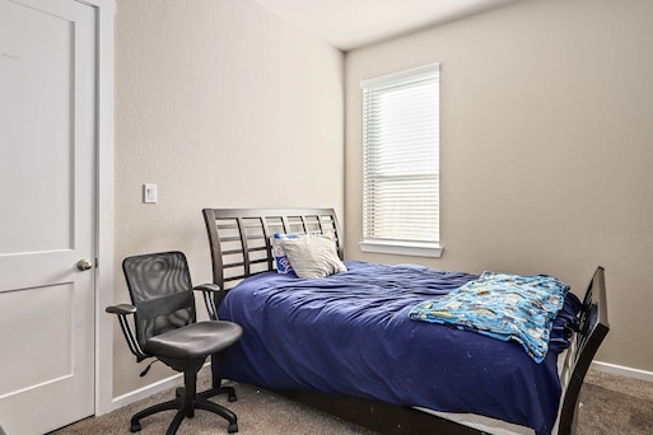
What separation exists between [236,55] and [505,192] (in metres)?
2.44

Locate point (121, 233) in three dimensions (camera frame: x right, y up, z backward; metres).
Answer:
(-1.23, -0.09, -2.55)

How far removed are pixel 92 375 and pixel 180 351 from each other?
779 millimetres

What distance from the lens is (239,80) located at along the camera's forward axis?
3264mm

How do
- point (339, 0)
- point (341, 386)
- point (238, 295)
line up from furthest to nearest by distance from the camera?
point (339, 0) → point (238, 295) → point (341, 386)

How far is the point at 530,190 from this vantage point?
129 inches

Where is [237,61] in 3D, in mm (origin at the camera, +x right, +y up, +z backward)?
(-693, 1219, -3242)

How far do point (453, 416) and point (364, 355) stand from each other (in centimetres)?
47

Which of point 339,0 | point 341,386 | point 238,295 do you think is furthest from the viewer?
point 339,0

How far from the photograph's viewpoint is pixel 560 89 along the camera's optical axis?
312 cm

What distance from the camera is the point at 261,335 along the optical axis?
2467 mm

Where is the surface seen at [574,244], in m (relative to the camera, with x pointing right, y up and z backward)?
(1.87, -0.20, -3.08)

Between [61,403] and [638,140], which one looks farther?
[638,140]

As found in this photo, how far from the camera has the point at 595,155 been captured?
117 inches

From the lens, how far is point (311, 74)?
13.0ft

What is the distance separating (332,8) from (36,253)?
277cm

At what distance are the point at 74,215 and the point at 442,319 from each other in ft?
6.63

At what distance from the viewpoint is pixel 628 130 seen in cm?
285

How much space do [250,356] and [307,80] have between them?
255cm

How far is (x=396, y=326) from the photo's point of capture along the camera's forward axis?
196 cm

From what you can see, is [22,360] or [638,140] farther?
[638,140]

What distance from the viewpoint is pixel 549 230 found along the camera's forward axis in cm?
320
